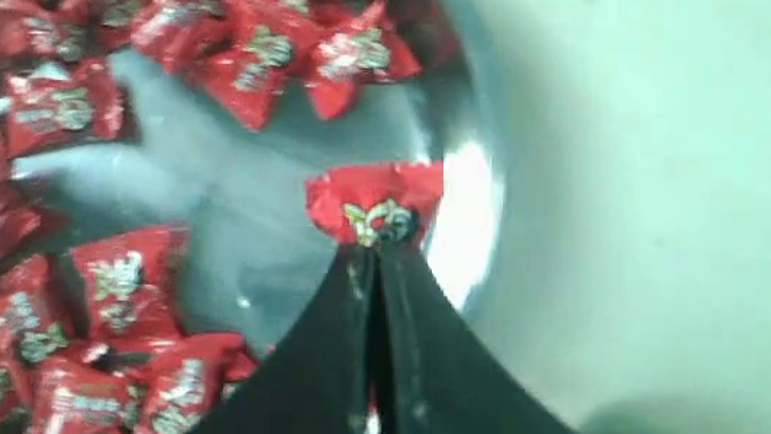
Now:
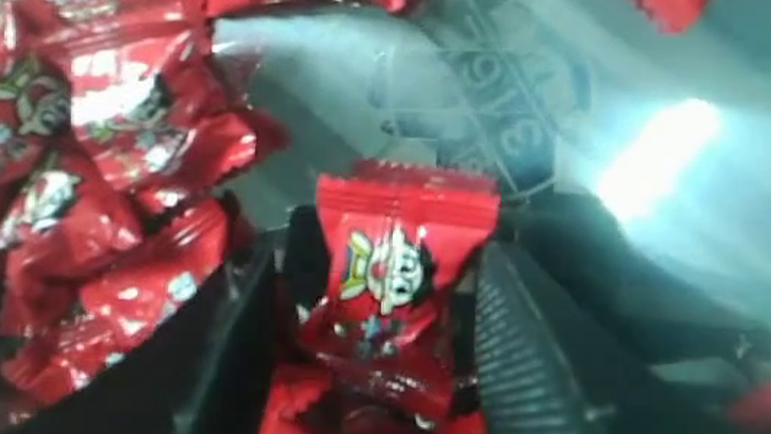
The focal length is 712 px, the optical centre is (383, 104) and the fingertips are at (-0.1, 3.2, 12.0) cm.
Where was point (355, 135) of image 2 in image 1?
[102, 206]
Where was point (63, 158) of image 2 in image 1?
out of view
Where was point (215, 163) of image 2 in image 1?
[16, 233]
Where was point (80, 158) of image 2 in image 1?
out of view
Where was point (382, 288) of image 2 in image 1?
[117, 289]
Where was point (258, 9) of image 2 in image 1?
[38, 149]
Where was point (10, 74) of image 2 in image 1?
out of view
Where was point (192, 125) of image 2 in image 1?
[1, 215]
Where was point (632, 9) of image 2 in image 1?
[237, 121]
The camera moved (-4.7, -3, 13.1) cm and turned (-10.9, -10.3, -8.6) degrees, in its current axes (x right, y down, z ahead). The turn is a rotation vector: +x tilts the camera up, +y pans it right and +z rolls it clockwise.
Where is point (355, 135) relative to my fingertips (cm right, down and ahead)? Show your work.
In image 1: (102, 206)
Lens distortion: small
Corrected for the turn = (102, 206) rotated by (10.9, 10.3, 8.6) degrees = (241, 37)
Parallax in x = 241 − 355 = -114 px
Pixels from centre = 241 − 383 = -142 px
Depth = (focal length × move right − pixels from centre × move ahead) / parallax = (712 × (-4.7) − (-142) × 13.1) / (-114) = (-3346.4 − (-1860.2)) / (-114) = -1486.2 / (-114) = 13.0 cm
Right of the camera = (x − centre x) × depth / focal length = (355 − 383) × 13.0 / 712 = -0.5 cm
Down from the camera = (y − centre y) × depth / focal length = (135 − 104) × 13.0 / 712 = 0.6 cm
From the fingertips = (right, down, depth) − fingertips = (-0.5, 0.6, 13.0) − (-0.1, 3.2, 12.0) = (-0.4, -2.6, 1.0) cm
Between the fingers? no
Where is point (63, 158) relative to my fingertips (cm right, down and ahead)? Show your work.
In image 1: out of view, so can't triangulate
Depth by eye ≈ 12.8 cm
Right of the camera = (x − centre x) × depth / focal length = (63 − 383) × 12.8 / 712 = -5.8 cm
Down from the camera = (y − centre y) × depth / focal length = (158 − 104) × 12.8 / 712 = 1.0 cm
From the fingertips = (right, down, depth) − fingertips = (-5.8, 1.0, 12.8) − (-0.1, 3.2, 12.0) = (-5.7, -2.2, 0.8) cm
Between the fingers? no
